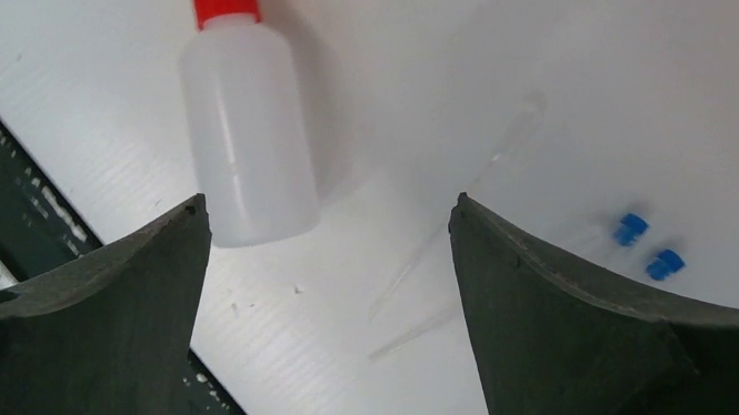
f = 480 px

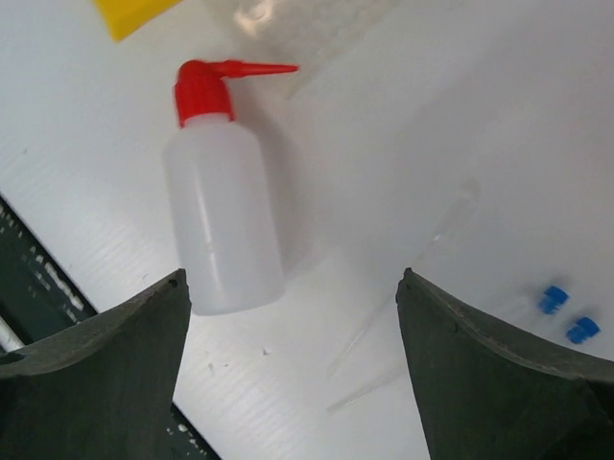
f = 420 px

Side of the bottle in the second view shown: left.
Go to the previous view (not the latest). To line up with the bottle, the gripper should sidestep left.
